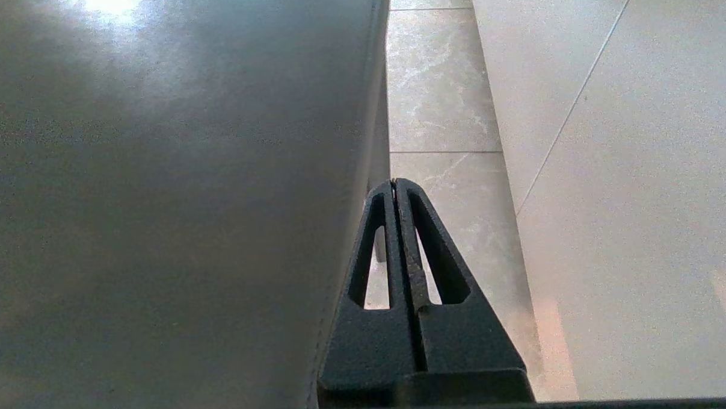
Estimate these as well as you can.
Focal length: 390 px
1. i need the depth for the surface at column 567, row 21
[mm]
Somewhere near 439 millimeters.
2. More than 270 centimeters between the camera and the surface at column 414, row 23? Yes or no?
no
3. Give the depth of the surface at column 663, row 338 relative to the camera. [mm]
Maybe 301 millimeters.
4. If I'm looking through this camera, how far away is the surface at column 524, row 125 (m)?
0.62 meters.
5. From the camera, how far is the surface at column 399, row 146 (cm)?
Roughly 93 centimeters.
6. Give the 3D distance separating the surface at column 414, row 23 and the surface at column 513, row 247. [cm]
Approximately 79 centimeters.
